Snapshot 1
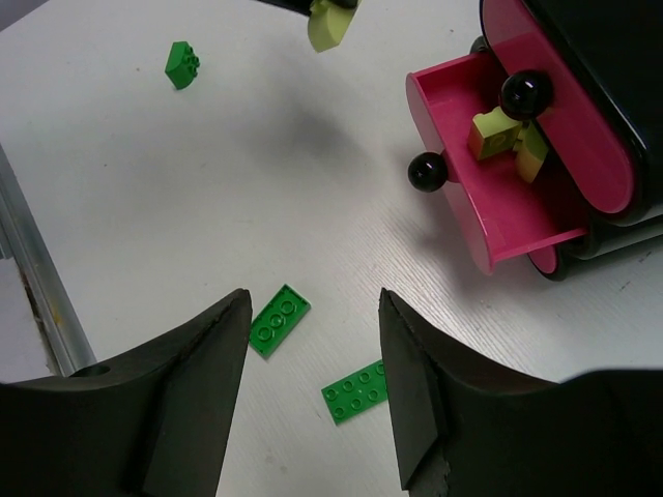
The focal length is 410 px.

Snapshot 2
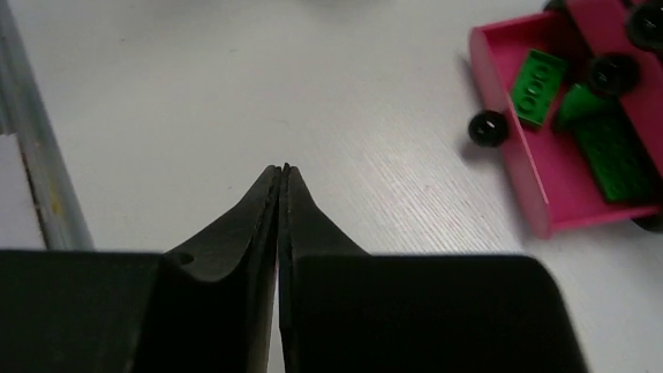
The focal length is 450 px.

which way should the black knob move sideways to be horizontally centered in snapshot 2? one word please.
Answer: Left.
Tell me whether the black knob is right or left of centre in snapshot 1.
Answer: Right.
